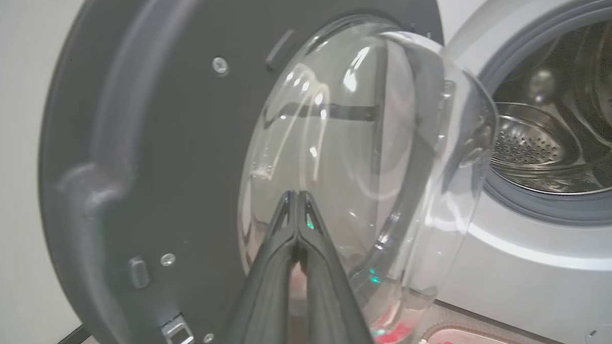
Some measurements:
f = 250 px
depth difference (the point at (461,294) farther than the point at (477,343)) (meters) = 0.137
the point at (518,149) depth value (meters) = 0.390
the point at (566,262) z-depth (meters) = 0.411
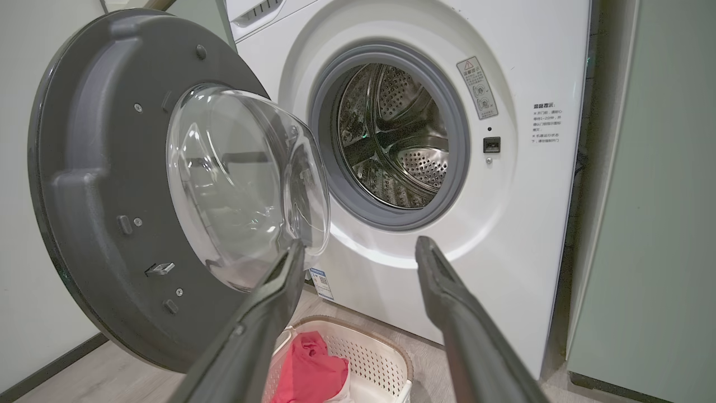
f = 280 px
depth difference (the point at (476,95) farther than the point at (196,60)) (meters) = 0.066
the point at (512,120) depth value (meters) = 0.354
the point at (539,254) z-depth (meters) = 0.395
